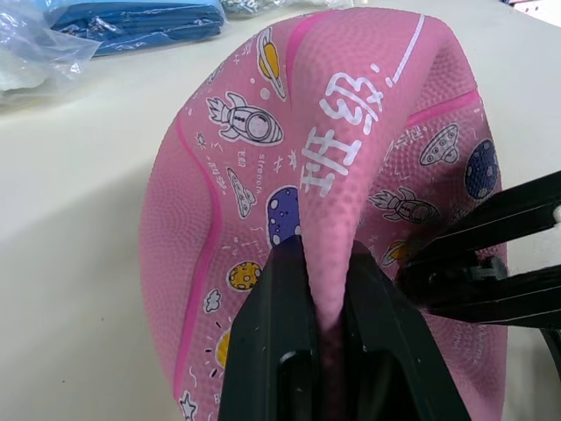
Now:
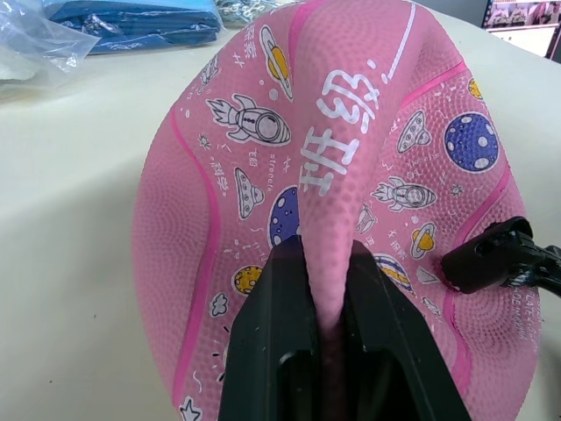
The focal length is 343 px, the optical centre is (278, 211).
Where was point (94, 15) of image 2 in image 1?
[97, 17]
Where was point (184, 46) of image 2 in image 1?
[188, 41]
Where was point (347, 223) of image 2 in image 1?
moved
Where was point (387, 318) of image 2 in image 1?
on the gripper
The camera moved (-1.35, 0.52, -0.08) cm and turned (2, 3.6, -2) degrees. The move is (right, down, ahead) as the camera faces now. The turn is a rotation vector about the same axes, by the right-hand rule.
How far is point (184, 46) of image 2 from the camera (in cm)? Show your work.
Same point in image 1: (188, 41)
Lens distortion: small
With the camera's turn undone = (188, 41) rotated by (-2, -3.6, 2) degrees = (172, 49)
Shift in x = 172 - 184 = -12 px
Pixels from centre = 172 - 278 = -106 px
Depth = (focal length * move right - pixels from centre * move ahead) / shift = (343 * (-1.35) - (-106) * (-0.08)) / (-12) = (-463.05 - 8.48) / (-12) = -471.53 / (-12) = 39.3 cm
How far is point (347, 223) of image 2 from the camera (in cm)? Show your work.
Same point in image 1: it moved, so can't triangulate
Depth ~ 6.3 cm
